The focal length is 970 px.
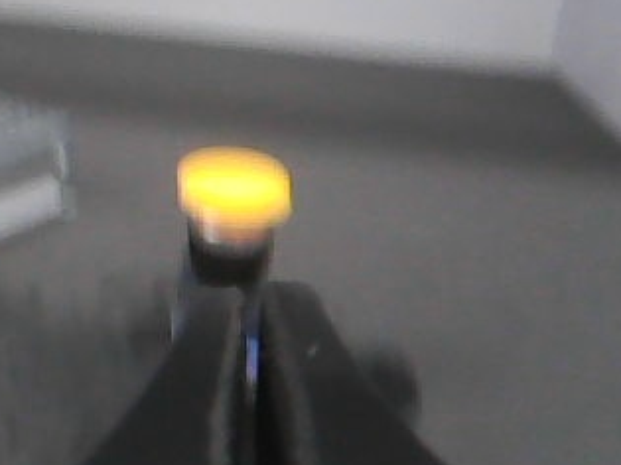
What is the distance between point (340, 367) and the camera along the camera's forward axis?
97 millimetres

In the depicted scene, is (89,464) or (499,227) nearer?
(89,464)

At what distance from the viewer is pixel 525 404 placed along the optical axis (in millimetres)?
376

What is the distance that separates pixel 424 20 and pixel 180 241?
51.5 cm

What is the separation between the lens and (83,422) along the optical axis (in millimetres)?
330

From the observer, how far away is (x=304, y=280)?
44.8cm

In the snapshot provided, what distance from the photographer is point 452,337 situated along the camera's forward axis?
415mm

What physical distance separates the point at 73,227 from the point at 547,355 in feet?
0.732

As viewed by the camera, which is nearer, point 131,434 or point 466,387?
point 131,434

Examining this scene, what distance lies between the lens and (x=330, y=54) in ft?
2.879

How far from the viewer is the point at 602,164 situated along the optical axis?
66.0cm

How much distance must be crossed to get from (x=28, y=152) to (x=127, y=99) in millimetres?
219

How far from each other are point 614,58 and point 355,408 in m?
0.727

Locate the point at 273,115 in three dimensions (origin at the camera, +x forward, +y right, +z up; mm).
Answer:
(681, -26, 82)

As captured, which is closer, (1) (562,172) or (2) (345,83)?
(1) (562,172)

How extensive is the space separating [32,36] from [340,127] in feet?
0.973

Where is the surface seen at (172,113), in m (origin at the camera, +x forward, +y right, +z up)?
(0.658, -0.095, 0.081)

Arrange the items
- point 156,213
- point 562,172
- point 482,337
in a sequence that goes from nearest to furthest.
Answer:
point 482,337 < point 156,213 < point 562,172

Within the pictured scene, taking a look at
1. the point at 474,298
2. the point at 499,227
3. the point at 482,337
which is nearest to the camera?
the point at 482,337

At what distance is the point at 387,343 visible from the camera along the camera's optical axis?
1.327 ft

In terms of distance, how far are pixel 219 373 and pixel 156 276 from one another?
1.125 feet

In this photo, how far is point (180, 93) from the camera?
0.704 meters

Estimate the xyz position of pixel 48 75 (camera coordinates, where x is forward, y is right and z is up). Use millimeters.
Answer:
(703, -194, 115)
